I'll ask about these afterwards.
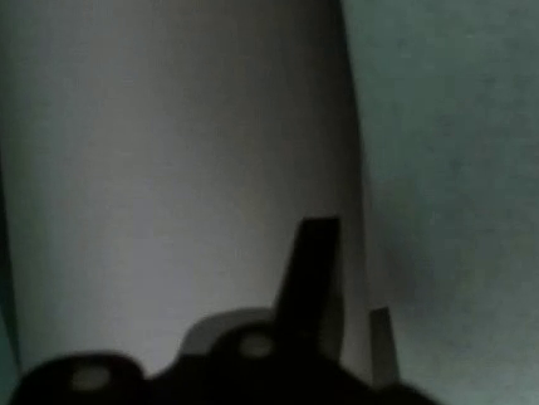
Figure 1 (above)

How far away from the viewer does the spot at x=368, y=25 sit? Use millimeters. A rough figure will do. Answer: 129
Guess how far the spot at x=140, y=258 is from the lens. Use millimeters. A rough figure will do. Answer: 193
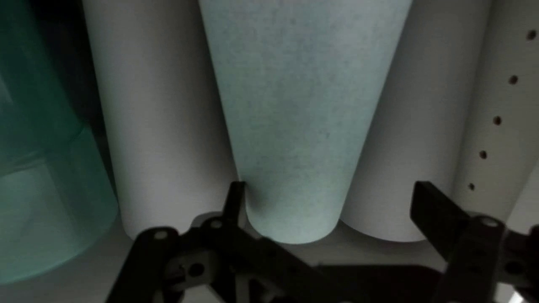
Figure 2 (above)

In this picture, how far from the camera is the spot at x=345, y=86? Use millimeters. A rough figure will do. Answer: 114
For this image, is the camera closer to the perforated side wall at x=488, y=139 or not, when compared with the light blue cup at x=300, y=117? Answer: no
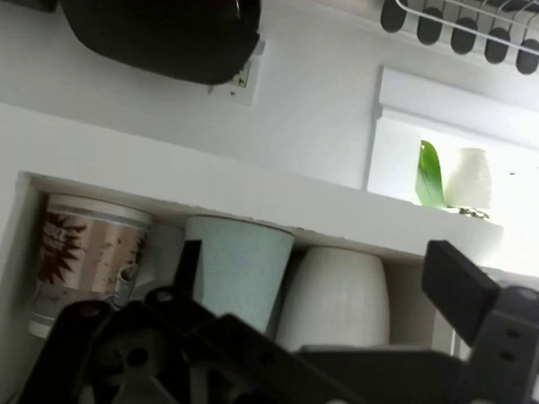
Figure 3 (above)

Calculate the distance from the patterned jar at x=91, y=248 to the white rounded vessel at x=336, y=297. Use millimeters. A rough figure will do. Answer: 197
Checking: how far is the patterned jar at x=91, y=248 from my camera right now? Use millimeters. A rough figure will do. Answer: 311
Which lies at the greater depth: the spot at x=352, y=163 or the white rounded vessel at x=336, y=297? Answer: spot at x=352, y=163
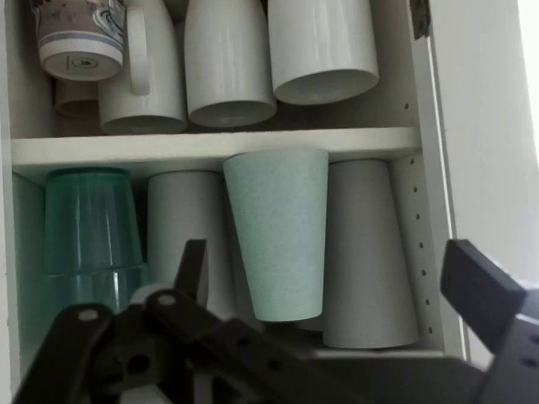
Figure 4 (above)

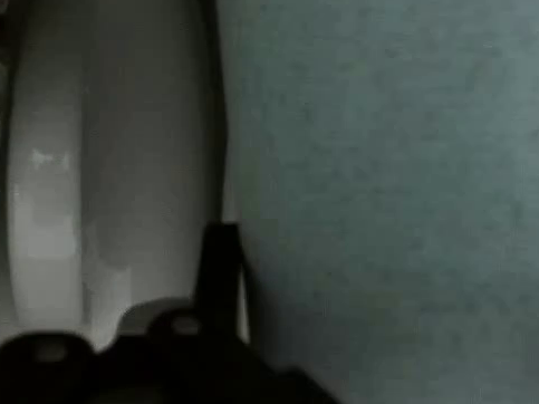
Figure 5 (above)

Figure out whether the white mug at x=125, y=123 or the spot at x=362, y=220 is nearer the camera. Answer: spot at x=362, y=220
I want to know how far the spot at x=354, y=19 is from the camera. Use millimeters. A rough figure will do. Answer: 109
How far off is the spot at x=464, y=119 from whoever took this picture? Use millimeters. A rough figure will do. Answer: 113
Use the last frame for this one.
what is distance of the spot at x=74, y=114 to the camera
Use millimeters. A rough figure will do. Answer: 202
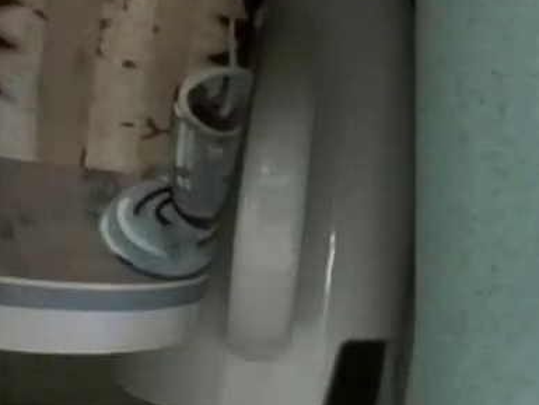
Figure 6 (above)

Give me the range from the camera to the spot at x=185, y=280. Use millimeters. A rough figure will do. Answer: 250
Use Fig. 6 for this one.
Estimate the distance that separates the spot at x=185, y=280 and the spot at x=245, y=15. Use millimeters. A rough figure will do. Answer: 64
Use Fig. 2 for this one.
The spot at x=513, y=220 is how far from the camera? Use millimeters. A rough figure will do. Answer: 162
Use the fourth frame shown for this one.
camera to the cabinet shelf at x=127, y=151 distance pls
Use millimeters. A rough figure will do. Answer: 321
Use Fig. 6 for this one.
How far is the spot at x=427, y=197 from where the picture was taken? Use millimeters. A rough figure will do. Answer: 212
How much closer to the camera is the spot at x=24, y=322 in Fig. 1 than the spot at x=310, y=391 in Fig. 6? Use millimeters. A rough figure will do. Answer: 98
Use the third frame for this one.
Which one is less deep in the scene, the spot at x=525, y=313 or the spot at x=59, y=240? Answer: spot at x=525, y=313
